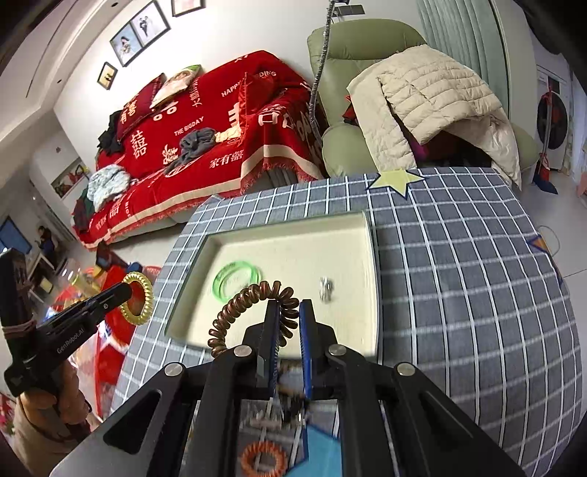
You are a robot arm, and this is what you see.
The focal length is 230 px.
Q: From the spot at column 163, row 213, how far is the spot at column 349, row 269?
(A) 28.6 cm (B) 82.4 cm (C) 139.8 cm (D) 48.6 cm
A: C
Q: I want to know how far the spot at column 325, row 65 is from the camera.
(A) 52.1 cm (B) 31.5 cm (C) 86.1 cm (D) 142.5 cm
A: C
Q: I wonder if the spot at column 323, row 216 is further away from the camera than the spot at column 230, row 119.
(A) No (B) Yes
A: A
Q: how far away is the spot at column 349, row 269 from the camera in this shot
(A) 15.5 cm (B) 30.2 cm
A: B
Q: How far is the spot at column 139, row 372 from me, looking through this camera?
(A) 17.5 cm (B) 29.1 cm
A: B
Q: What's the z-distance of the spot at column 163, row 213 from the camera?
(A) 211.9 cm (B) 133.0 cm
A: B
